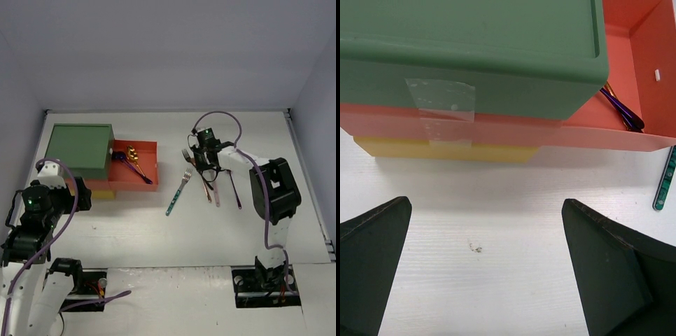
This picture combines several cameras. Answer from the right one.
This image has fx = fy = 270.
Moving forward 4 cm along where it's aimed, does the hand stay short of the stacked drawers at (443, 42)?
yes
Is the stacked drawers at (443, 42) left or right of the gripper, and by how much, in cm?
left: 2.4 cm
